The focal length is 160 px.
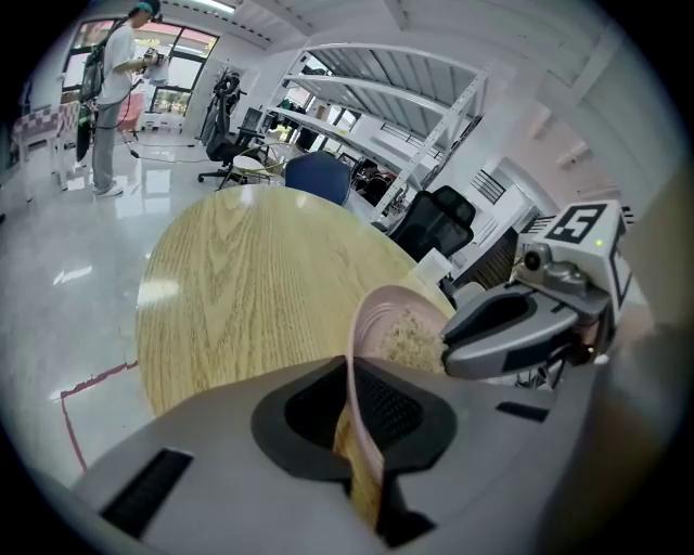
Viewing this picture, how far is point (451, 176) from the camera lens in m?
1.039

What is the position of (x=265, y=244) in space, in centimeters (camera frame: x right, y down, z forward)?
(-9.4, -3.8, 17.9)

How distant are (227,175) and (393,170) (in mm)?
1634

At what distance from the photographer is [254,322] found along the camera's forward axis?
11.5 centimetres

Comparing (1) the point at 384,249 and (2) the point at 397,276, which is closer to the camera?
(2) the point at 397,276

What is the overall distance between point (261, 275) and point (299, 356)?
0.271 ft

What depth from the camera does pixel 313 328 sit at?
14.1 cm

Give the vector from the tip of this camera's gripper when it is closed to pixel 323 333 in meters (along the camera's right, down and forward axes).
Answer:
(-0.028, -0.002, 0.034)

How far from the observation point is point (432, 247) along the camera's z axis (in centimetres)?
113.4

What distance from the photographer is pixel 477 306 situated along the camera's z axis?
5.09 inches

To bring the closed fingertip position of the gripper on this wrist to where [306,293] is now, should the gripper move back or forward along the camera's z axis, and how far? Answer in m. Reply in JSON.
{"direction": "forward", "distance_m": 0.055}

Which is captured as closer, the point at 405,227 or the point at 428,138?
the point at 428,138

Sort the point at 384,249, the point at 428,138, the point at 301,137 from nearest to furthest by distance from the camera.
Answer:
the point at 384,249, the point at 428,138, the point at 301,137

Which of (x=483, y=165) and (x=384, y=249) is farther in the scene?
(x=483, y=165)

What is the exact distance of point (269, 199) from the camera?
0.839 feet

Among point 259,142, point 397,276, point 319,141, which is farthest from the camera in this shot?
point 319,141

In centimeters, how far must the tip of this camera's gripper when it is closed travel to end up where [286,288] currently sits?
8.9

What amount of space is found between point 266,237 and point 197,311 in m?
0.120

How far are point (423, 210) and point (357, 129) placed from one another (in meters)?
7.049

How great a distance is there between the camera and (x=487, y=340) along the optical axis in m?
0.086

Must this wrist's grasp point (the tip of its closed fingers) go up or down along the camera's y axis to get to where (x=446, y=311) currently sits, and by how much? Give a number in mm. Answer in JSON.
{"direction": "down", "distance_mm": 39}

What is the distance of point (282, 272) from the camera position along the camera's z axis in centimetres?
16.5

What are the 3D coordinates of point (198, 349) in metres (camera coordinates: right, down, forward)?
(-0.093, 0.047, 0.079)

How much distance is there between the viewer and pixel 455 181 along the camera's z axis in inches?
41.05

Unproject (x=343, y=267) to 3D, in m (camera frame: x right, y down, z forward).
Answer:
(-0.003, -0.014, 0.238)

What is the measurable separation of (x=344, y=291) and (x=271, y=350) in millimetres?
113

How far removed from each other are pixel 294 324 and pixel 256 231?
12.9 cm
